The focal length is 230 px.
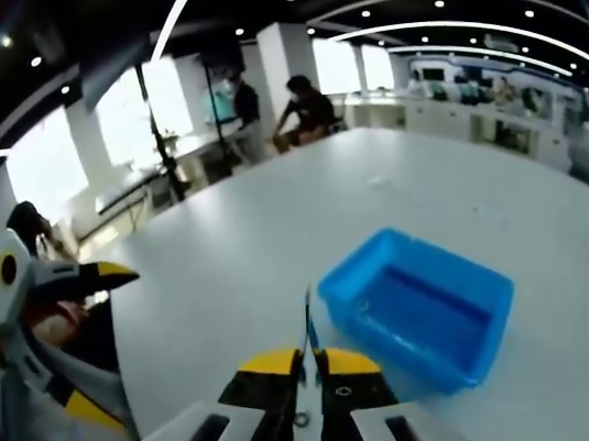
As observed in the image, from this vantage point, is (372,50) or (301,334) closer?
(301,334)

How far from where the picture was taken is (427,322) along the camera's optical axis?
19.9 centimetres

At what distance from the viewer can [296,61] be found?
3.203m

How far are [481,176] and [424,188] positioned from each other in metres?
0.205

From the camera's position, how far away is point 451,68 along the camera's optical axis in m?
3.352

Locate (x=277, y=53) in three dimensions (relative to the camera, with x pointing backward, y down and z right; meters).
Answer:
(-3.054, -2.697, -0.307)

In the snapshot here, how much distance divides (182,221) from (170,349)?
37.7 centimetres

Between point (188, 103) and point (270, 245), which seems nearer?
point (270, 245)

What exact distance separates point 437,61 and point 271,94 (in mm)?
3935

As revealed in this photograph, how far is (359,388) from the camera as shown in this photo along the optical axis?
0.060 m

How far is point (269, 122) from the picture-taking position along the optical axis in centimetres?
415.5

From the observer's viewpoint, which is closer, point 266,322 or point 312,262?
point 266,322

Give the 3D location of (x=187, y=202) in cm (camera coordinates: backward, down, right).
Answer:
(-65.9, -5.6, -32.5)

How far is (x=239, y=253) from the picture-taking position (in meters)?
0.381

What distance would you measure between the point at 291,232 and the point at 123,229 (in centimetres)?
333.3

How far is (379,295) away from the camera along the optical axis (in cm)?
24.7

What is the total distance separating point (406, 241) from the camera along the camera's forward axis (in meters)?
0.245
